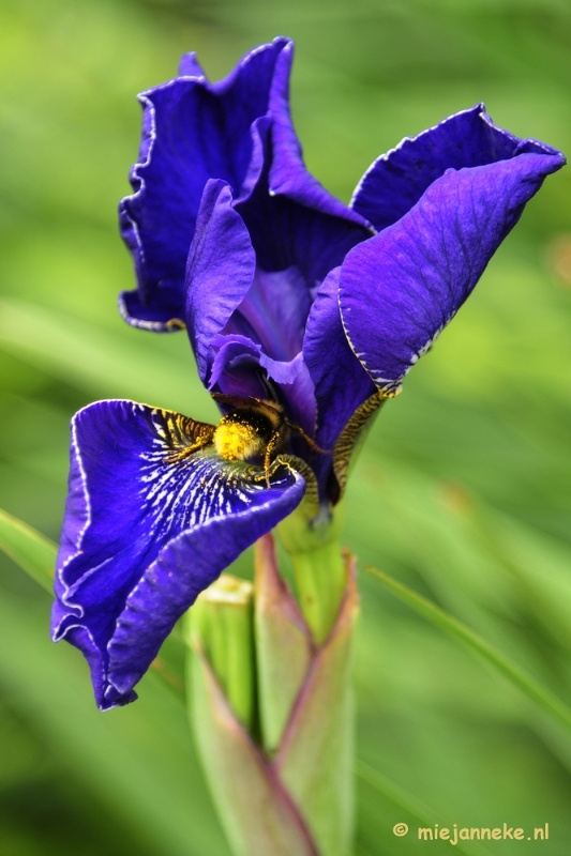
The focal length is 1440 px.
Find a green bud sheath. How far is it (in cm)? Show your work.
Location: (274, 643)
Endpoints: (270, 534), (276, 748)
Apparent size = √((276 - 270)² + (748 - 534)²) = 214 px
Real size ≈ 2.7 cm
Distance from the camera = focal length · real size / apparent size = 1440 · 2.7 / 214 = 18.2 cm
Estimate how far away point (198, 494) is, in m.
0.17
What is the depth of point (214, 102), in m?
0.19
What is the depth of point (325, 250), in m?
0.19
